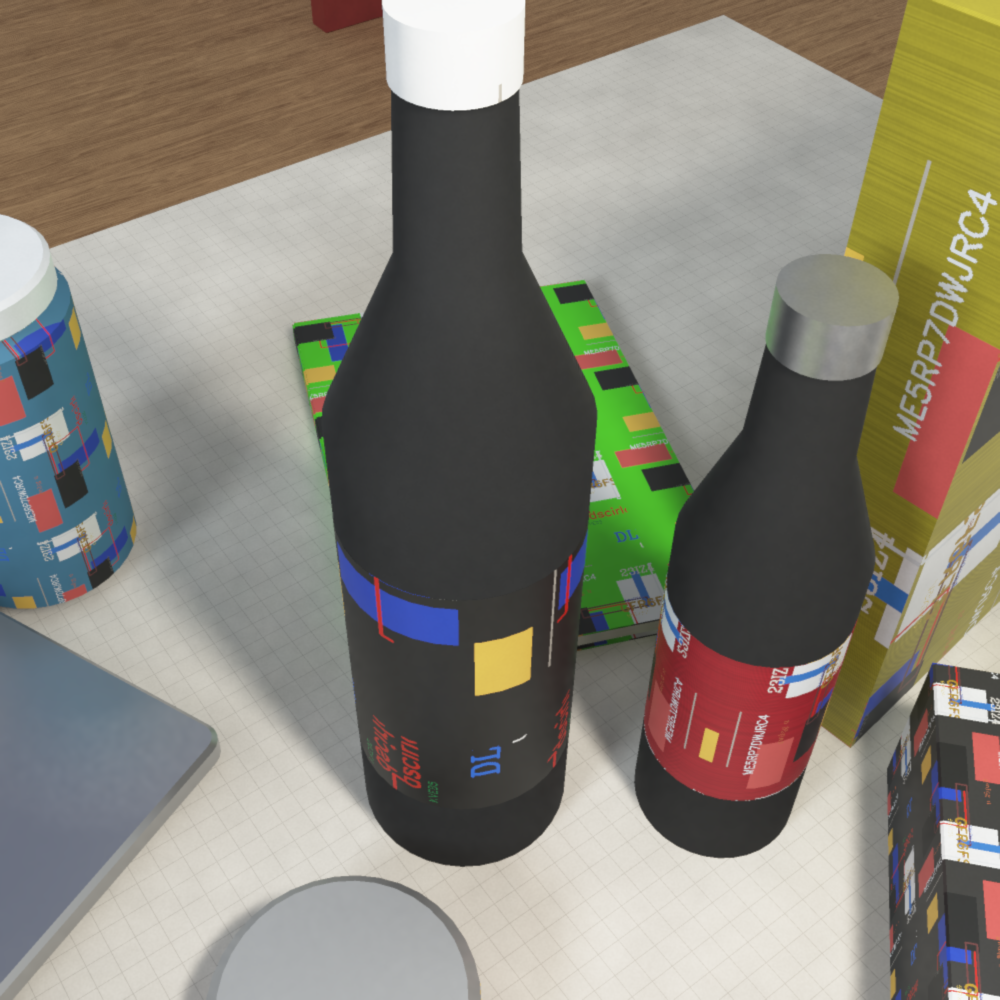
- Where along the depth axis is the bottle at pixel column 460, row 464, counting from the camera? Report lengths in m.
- Close to 0.314 m.
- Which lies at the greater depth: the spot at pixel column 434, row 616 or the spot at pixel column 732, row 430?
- The spot at pixel column 732, row 430 is further away.
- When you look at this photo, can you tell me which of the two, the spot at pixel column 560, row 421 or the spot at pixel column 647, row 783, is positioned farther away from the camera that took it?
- The spot at pixel column 647, row 783 is the farther one.
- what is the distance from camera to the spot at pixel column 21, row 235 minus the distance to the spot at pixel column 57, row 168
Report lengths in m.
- Approximately -1.844 m.
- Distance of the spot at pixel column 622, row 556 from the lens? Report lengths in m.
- About 0.543 m from the camera.
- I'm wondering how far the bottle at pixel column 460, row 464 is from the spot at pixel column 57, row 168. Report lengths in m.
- Roughly 2.229 m in a straight line.
